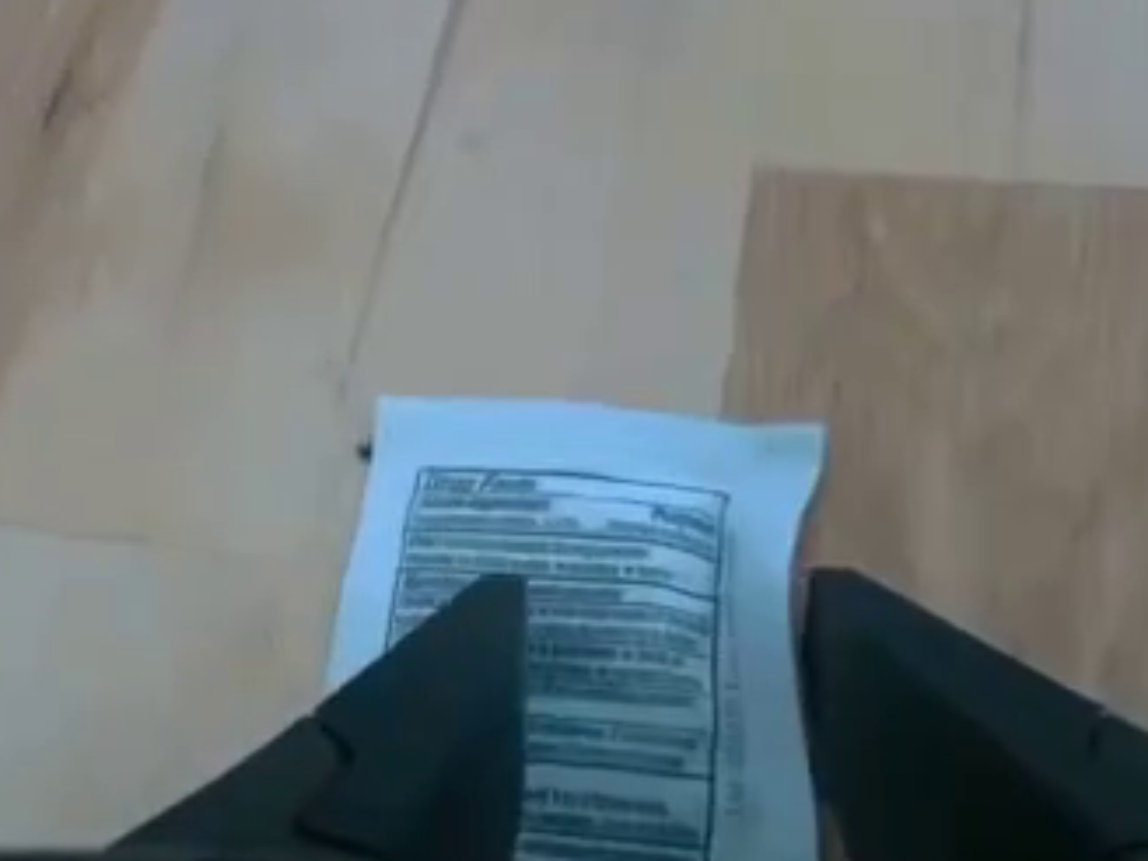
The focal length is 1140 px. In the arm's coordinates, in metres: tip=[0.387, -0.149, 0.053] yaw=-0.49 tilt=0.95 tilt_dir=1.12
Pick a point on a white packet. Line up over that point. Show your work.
White packet: pixel (621, 505)
Spot straight below the gripper: (675, 641)
Offset right in the image ≈ -0.005 m
Offset up in the image ≈ 0.014 m
Image right, in the arm's axes = (cos(yaw), sin(yaw)) = (cos(-0.49), sin(-0.49)) = (0.882, -0.471)
Image up, in the arm's axes = (-sin(yaw), cos(yaw)) = (0.471, 0.882)
Move = offset right × image right + offset up × image up = -0.005 × (0.882, -0.471) + 0.014 × (0.471, 0.882) = (0.002, 0.015) m
Target = tip + move = (0.387, -0.149) + (0.002, 0.015) = (0.389, -0.134) m
Length of the move = √(0.002² + 0.015²) = 0.015 m
Lined up to begin with (within 0.02 m)? 0.015 < 0.02, so yes
